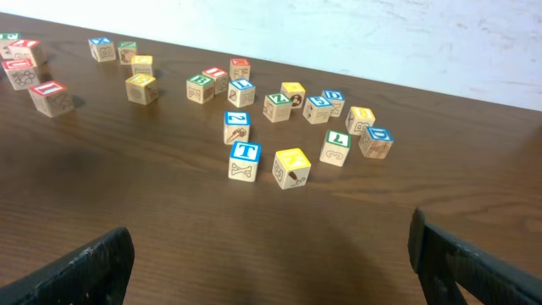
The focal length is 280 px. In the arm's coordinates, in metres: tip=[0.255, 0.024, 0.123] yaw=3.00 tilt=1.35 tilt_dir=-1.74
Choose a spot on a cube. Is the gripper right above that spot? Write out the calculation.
Cube: pixel (49, 96)
Going straight down, the gripper lands: below the picture
Offset right in the picture ≈ -0.250 m
Offset up in the picture ≈ 0.238 m
Picture right, in the arm's axes = (cos(yaw), sin(yaw)) = (cos(3.00), sin(3.00)) = (-0.990, 0.141)
Picture up, in the arm's axes = (-sin(yaw), cos(yaw)) = (-0.141, -0.990)
Move = offset right · picture right + offset up · picture up = -0.250 · (-0.990, 0.141) + 0.238 · (-0.141, -0.990) = (0.214, -0.271) m
New position = tip + move = (0.255, 0.024) + (0.214, -0.271) = (0.469, -0.247) m
Distance to move = √(0.214² + (-0.271)²) = 0.345 m
Lined up (within 0.02 m)? 0.345 ≥ 0.02, so no
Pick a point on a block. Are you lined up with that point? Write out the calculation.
Block: pixel (290, 164)
Going straight down, the gripper lands: below the picture
Offset right in the picture ≈ 0.033 m
Offset up in the picture ≈ 0.163 m
Picture right, in the arm's axes = (cos(yaw), sin(yaw)) = (cos(3.00), sin(3.00)) = (-0.990, 0.141)
Picture up, in the arm's axes = (-sin(yaw), cos(yaw)) = (-0.141, -0.990)
Move = offset right · picture right + offset up · picture up = 0.033 · (-0.990, 0.141) + 0.163 · (-0.141, -0.990) = (-0.056, -0.157) m
New position = tip + move = (0.255, 0.024) + (-0.056, -0.157) = (0.199, -0.133) m
Distance to move = √((-0.056)² + (-0.157)²) = 0.167 m
Lined up (within 0.02 m)? 0.167 ≥ 0.02, so no
